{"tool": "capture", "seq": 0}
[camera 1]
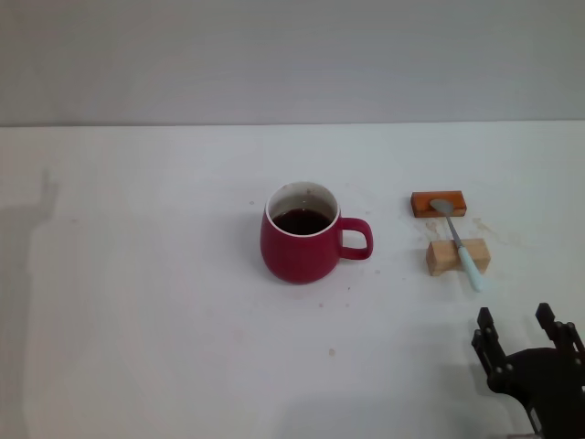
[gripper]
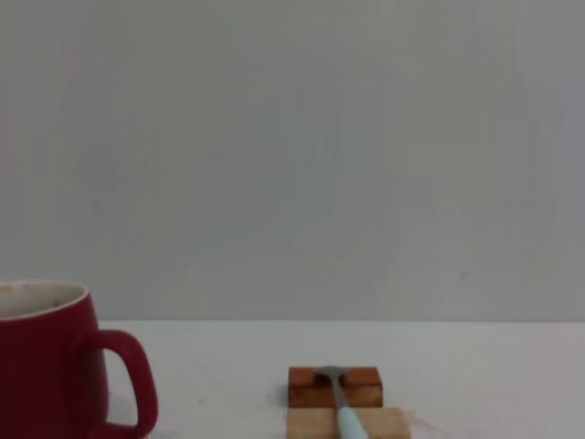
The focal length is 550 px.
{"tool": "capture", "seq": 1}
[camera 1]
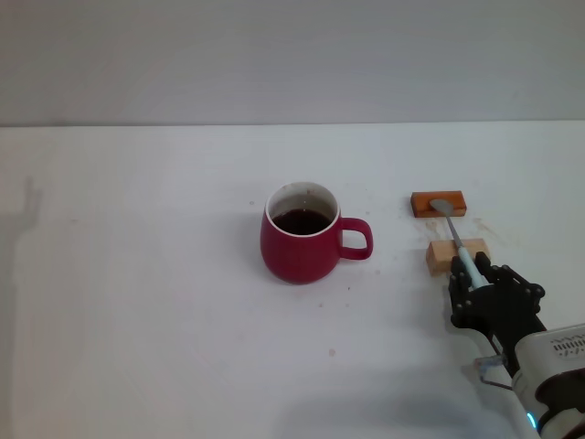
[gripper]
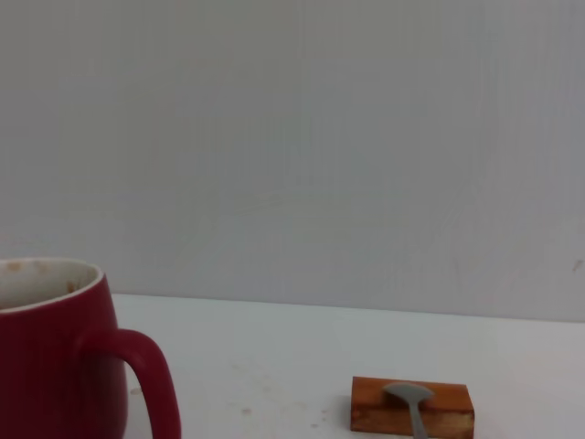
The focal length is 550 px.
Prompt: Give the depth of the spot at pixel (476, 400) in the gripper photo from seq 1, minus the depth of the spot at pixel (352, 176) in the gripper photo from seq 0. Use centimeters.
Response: -18.7

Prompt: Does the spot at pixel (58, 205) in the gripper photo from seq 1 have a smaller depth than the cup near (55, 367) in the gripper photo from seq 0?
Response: No

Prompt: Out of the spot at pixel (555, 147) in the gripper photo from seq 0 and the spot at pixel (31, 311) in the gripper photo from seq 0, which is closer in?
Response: spot at pixel (31, 311) in the gripper photo from seq 0

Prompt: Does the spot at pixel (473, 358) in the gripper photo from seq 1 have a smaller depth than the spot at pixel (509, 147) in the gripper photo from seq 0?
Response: Yes

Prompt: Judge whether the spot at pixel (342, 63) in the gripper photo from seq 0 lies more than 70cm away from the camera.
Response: No

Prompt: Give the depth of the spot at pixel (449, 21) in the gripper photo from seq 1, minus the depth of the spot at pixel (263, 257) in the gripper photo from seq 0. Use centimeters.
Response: -13.2

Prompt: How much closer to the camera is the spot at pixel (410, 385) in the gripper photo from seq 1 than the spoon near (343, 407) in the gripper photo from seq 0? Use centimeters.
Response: 4.6

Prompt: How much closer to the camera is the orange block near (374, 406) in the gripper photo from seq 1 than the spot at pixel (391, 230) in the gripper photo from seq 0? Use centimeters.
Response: 23.6

